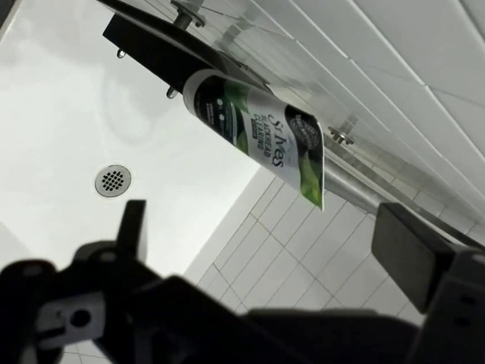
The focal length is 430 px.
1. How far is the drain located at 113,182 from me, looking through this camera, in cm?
The depth is 136.3 cm.
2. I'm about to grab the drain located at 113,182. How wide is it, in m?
It's about 0.117 m across.
